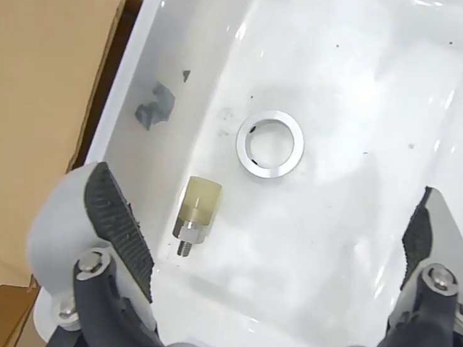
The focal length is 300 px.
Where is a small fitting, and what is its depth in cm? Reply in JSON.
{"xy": [198, 207], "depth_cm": 21.9}
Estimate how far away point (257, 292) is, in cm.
22.8
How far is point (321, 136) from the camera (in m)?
0.23
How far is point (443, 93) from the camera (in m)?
0.21
